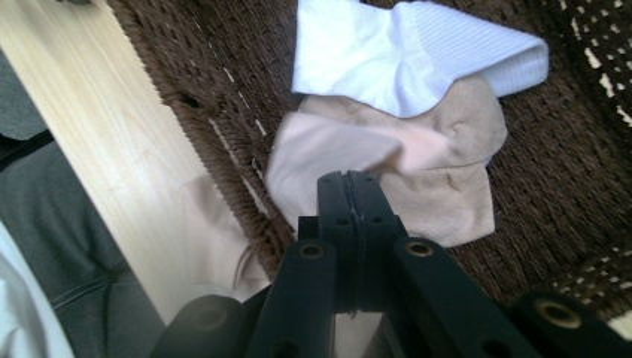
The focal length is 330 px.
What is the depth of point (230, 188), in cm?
16.7
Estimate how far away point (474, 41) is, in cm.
22.6
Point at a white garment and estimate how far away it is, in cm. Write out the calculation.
Pixel: (385, 57)
Edges: (296, 57), (548, 62)
Size in pixels = sqrt((548 - 296)**2 + (62 - 57)**2) = 252 px
Real size ~ 18.3 cm
Distance = focal length * real size / size in pixels = 330 * 18.3 / 252 = 24.0 cm
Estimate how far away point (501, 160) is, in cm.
25.1
